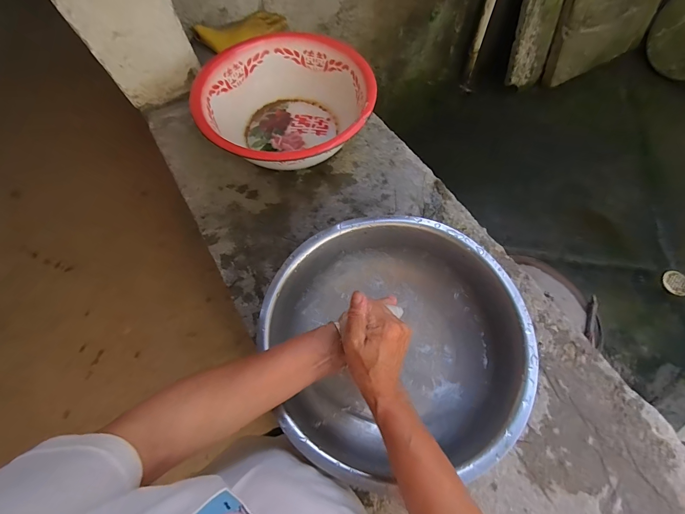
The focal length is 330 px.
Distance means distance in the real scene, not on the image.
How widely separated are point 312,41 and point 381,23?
69.4 centimetres

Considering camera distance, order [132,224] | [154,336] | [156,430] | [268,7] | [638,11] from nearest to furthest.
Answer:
[156,430], [268,7], [154,336], [132,224], [638,11]

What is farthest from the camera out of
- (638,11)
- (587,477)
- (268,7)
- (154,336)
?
(638,11)

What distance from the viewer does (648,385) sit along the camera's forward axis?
4.284 ft

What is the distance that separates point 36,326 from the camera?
1367 mm

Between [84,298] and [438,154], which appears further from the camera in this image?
[438,154]

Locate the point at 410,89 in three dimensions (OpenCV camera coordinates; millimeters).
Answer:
(349, -857, 1681)

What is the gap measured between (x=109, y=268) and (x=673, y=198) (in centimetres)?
276.4

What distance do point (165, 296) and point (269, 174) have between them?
1.026 meters

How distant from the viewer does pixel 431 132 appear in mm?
2052

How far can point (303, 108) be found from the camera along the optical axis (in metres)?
0.780

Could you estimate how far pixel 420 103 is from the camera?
6.050ft

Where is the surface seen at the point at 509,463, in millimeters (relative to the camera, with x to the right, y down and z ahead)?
(240, 298, 474)

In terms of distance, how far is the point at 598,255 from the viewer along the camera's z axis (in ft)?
5.224

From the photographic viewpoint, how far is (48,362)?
1.290 m

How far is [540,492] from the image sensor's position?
460 mm

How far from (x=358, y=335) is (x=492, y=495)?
335mm

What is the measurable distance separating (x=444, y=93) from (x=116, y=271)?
77.34 inches

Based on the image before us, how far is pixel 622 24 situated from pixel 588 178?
0.865 m

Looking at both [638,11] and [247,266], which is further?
[638,11]

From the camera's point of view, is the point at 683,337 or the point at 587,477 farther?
the point at 683,337

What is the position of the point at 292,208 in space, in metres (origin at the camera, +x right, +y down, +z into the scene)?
(-0.102, -0.099, 0.666)

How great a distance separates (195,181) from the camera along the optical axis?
27.45 inches
